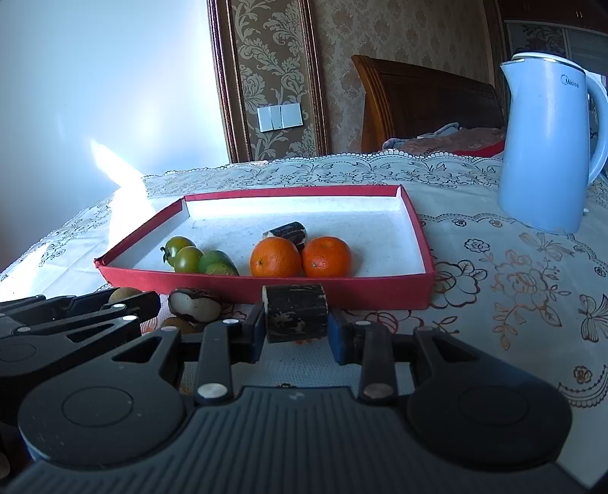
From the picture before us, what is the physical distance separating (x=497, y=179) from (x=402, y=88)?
973 millimetres

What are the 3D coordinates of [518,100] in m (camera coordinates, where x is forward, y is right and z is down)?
(0.248, 0.291, -0.182)

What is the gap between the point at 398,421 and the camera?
0.150ft

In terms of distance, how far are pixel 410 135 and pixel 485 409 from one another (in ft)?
4.541

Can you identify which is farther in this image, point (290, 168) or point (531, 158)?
point (290, 168)

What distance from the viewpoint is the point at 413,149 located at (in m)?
1.027

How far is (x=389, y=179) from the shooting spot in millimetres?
458

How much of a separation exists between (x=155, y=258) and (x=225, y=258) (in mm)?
135

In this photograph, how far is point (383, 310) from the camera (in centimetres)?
20.1

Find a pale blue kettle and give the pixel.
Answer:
[547, 144]

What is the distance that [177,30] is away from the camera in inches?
27.60

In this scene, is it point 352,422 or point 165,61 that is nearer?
point 352,422

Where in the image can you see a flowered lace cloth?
(512,285)

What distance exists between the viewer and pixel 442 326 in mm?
175

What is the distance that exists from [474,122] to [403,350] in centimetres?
211.8

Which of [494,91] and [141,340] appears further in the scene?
[494,91]

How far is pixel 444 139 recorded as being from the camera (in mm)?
1139

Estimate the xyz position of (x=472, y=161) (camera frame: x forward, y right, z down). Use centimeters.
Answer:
(52.2, 39.4, -17.5)

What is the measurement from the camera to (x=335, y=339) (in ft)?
0.348
